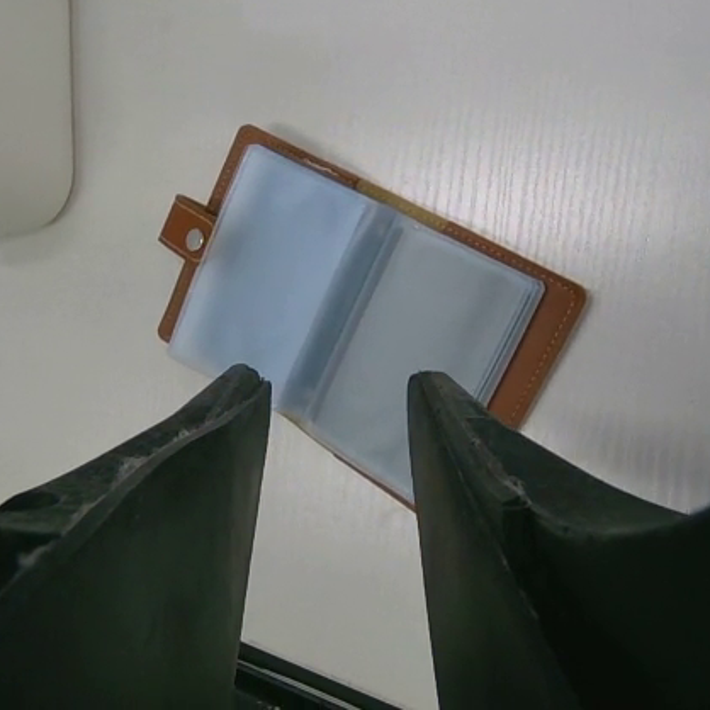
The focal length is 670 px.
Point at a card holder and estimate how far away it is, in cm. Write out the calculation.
Position in the image: (320, 281)
Endpoints: (164, 229), (527, 411)
Apparent size = √((527 - 164)² + (411 - 229)²) = 406 px
Physical size ≈ 16.1 cm
Depth = focal length · physical size / apparent size = 670 · 16.1 / 406 = 26.6 cm
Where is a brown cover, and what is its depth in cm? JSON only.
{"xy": [561, 306], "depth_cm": 23.1}
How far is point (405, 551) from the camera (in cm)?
25.8
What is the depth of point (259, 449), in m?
0.14
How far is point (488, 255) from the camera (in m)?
0.24
